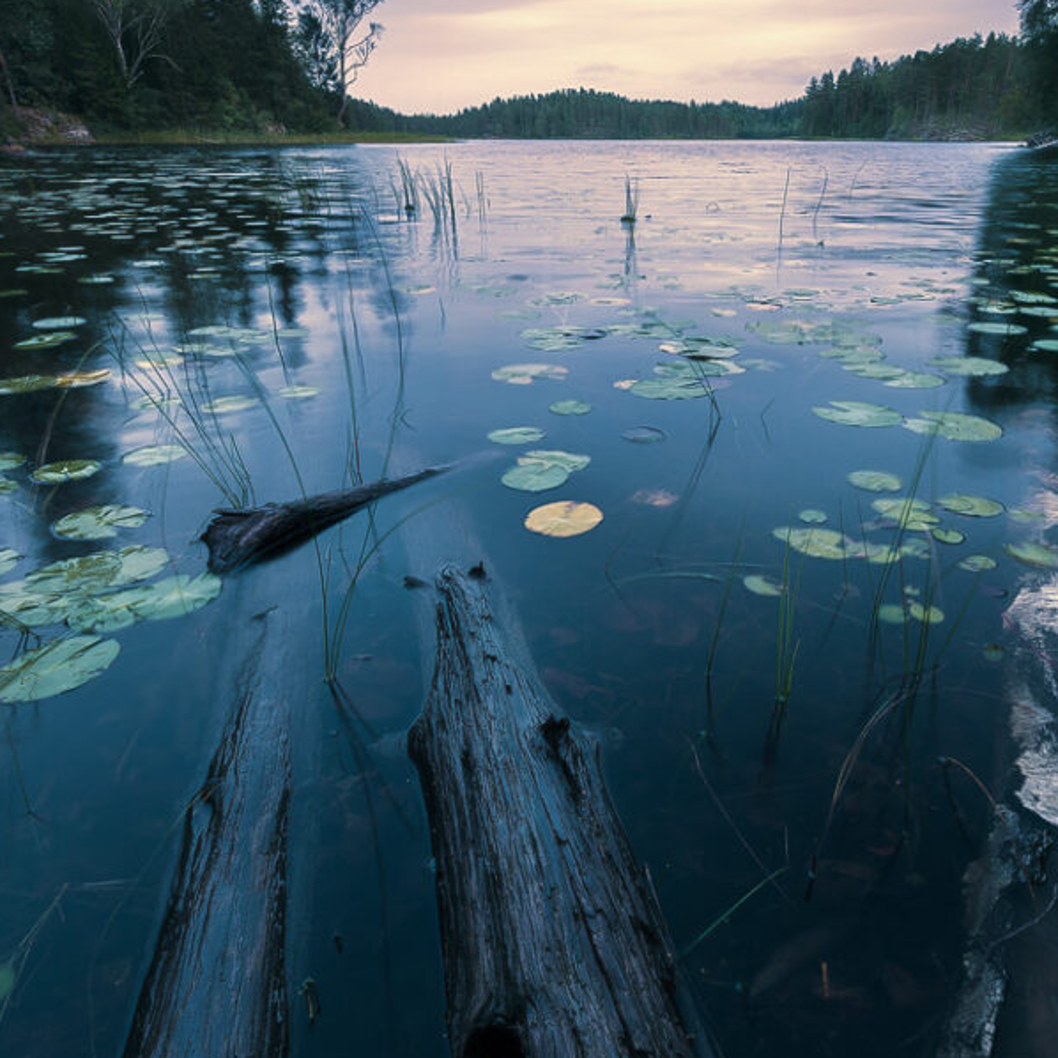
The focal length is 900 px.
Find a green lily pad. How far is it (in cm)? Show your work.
Pixel: (142, 602)
Edge pixels: (64, 618), (222, 586)
Apparent size = sqrt((222 - 64)^2 + (618 - 586)^2) = 161 px
Actual size: about 31.1 cm
Distance = focal length * actual size / apparent size = 900 * 31.1 / 161 = 173.9 cm
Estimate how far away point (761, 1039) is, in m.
1.106
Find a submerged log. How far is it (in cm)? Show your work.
Pixel: (292, 521)
Edge pixels: (207, 549), (448, 467)
Apparent size = sqrt((448 - 207)^2 + (549 - 467)^2) = 255 px
Actual size: about 54.0 cm
Distance = focal length * actual size / apparent size = 900 * 54.0 / 255 = 190.6 cm
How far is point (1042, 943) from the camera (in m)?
1.177
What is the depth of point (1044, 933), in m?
1.188
